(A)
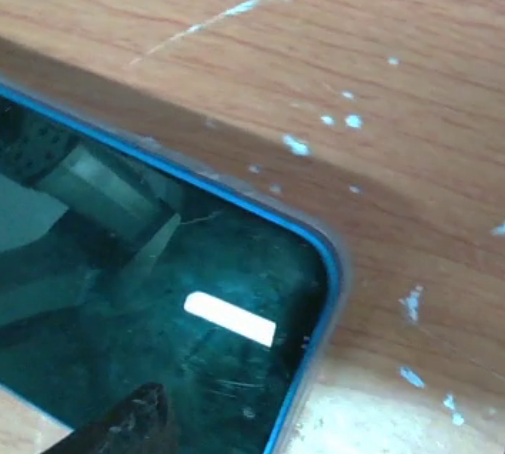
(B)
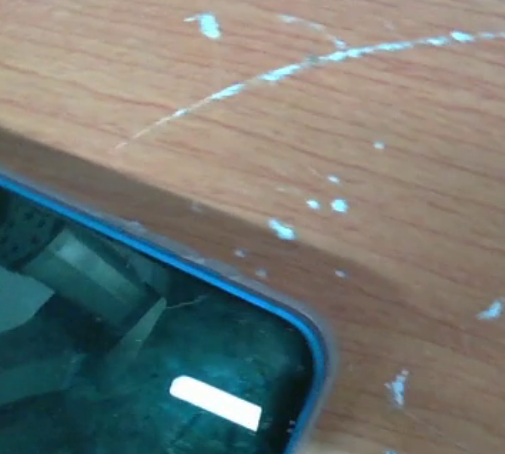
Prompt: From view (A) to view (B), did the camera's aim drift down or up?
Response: up

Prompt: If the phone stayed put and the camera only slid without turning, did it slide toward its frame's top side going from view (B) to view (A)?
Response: no

